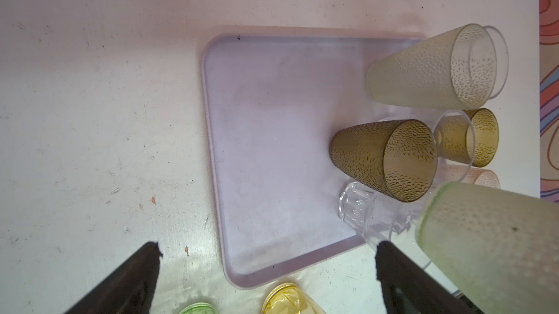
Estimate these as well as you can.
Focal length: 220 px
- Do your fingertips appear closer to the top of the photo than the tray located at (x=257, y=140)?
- No.
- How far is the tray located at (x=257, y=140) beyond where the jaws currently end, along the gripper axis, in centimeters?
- 16.5 cm.
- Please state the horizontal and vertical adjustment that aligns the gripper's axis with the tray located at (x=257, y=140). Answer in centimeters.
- Left by 1.0 cm, down by 4.0 cm.
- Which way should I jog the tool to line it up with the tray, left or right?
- Left.
